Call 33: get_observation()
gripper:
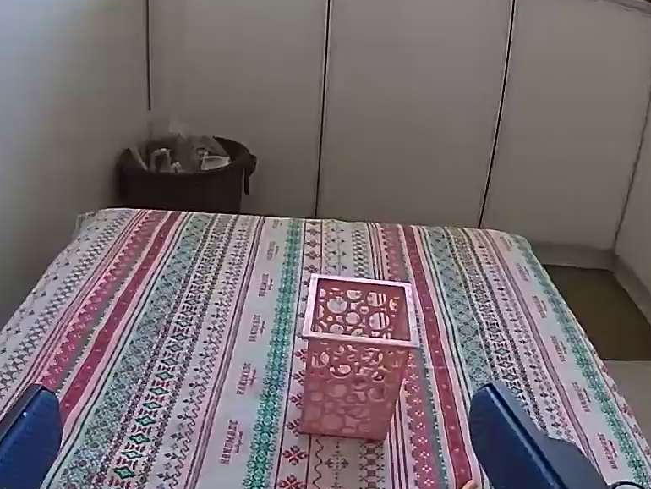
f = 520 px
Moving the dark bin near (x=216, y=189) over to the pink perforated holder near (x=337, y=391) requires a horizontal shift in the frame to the right.
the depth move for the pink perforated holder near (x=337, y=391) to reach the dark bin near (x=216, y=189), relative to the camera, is farther
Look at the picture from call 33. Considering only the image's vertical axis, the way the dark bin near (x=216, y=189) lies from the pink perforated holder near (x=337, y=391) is up.
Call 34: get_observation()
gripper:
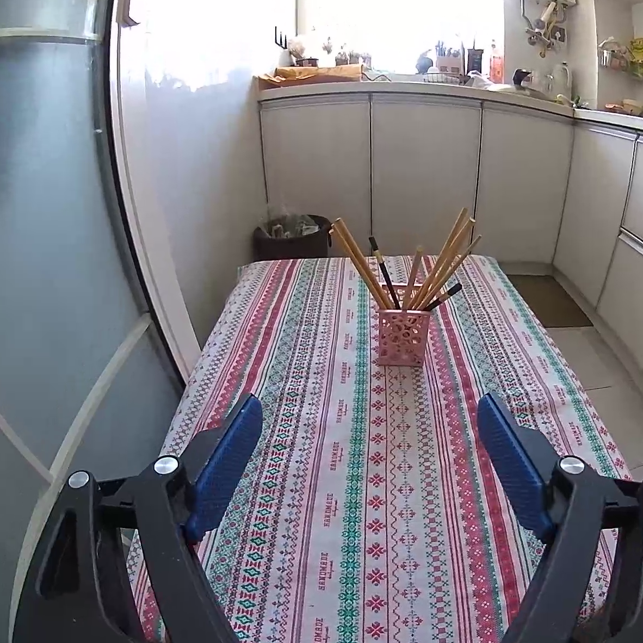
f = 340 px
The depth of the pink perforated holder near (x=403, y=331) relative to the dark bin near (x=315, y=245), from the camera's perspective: closer.
